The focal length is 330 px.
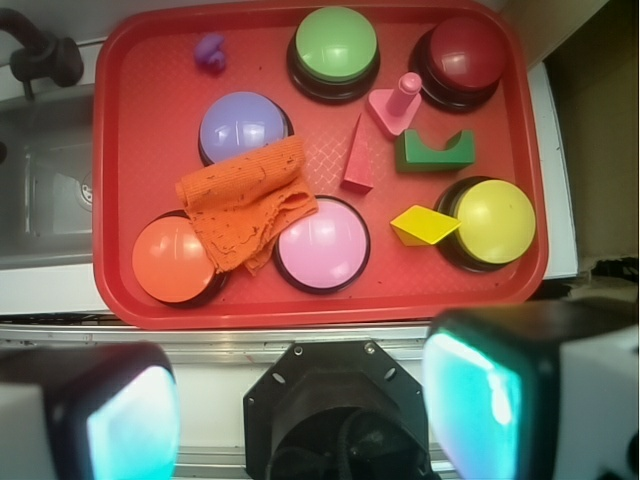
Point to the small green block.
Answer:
[432, 151]

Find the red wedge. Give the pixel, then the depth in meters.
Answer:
(360,157), 0.278 meters

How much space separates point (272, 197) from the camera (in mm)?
270

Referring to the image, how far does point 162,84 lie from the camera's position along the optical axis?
31.0cm

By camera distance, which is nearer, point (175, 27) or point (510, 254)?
point (510, 254)

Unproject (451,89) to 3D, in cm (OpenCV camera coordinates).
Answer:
(13.2, -13.9, 28.7)

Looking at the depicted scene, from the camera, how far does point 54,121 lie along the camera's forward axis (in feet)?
1.008

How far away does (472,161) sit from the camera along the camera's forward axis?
0.898ft

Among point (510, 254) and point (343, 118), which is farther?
point (343, 118)

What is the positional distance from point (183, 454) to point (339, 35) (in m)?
0.396

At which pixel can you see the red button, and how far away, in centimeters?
[466, 53], 27.8 centimeters

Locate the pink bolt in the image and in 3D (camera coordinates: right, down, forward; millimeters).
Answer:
(398,105), at (82, -121, 282)

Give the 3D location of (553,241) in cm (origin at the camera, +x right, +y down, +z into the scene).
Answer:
(24.4, -0.3, 30.7)

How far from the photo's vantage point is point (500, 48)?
0.283 m

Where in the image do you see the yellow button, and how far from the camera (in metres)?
(494, 221), 0.263 metres

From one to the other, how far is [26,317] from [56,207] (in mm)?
110

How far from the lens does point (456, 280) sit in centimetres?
30.1

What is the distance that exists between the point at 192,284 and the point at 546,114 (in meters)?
0.381

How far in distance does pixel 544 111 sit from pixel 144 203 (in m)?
0.406

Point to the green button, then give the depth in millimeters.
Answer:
(336,45), 279 millimeters

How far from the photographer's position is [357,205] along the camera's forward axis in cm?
30.4

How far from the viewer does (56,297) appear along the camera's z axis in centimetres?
29.5
